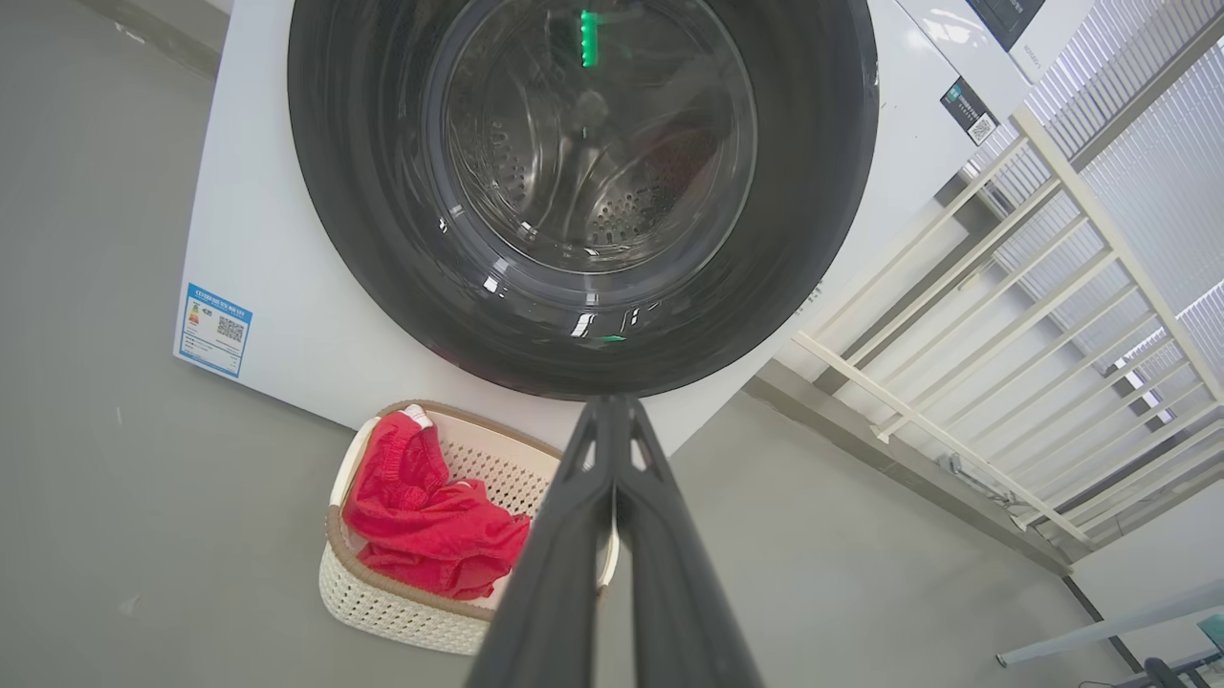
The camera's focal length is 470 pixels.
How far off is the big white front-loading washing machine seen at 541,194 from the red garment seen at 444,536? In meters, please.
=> 0.359
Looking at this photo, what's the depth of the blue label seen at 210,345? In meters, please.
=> 0.529
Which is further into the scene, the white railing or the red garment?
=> white railing
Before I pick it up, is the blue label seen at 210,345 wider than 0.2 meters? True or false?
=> False
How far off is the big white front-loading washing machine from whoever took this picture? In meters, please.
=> 0.490
